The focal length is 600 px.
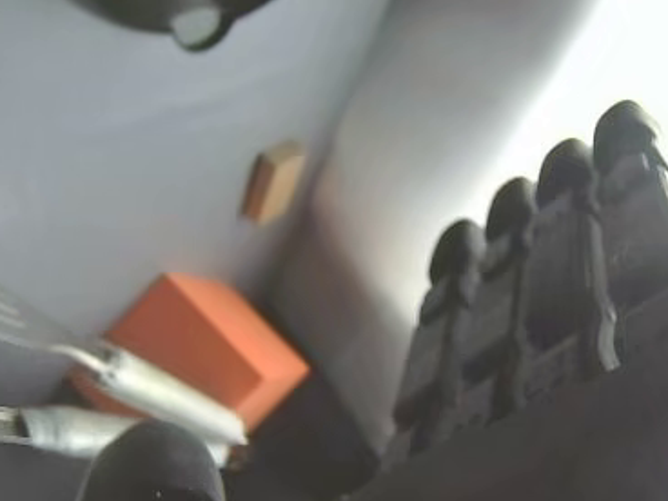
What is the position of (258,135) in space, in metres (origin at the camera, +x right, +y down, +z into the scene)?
(-0.043, -0.068, 0.386)

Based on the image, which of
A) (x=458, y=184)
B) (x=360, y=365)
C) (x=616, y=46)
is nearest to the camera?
(x=616, y=46)

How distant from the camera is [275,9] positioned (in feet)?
1.03

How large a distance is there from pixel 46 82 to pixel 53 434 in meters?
0.18

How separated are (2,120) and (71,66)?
3.2 cm

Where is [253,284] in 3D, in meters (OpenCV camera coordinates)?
(-0.070, 0.031, 0.558)

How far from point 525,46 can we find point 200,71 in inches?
6.94

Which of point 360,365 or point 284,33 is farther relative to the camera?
point 360,365

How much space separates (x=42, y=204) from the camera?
0.990 feet

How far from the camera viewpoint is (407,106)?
0.41 metres

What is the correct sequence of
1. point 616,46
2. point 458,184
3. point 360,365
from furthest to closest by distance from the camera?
point 360,365
point 458,184
point 616,46

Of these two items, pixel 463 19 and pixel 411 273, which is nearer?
pixel 463 19

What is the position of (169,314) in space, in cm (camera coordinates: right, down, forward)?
(-11.0, 4.5, 43.5)

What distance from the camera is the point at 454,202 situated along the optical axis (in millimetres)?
423

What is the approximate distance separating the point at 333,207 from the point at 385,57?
134 millimetres

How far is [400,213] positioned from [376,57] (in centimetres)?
10.9

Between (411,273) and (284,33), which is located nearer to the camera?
(284,33)

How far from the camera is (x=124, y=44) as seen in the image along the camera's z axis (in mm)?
269

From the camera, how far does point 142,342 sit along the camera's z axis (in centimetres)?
43.8

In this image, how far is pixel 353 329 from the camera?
1.807 ft

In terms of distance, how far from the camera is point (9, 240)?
304 mm

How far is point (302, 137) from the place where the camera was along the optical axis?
1.397 feet

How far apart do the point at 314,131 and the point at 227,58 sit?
0.403 feet
